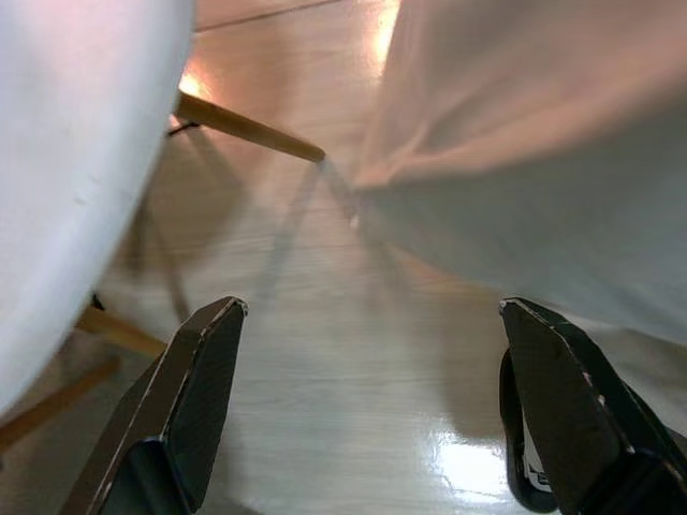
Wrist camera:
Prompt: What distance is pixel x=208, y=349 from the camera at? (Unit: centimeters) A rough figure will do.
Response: Roughly 8 cm

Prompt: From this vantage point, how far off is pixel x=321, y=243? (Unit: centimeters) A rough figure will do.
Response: Roughly 66 cm

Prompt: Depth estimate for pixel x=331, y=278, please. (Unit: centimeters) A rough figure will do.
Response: Roughly 65 cm

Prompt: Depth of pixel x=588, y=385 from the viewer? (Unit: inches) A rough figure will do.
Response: Roughly 3 in

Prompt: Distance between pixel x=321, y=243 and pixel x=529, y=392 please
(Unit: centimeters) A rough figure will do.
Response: Roughly 57 cm

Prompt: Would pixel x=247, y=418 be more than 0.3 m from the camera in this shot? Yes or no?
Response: Yes

